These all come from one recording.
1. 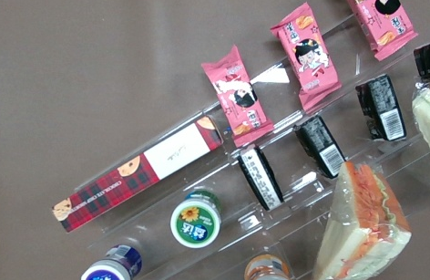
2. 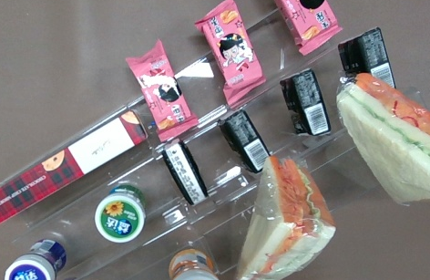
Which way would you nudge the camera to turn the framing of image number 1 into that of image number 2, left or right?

right

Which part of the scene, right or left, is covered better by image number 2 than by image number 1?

right

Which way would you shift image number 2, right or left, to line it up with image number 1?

right

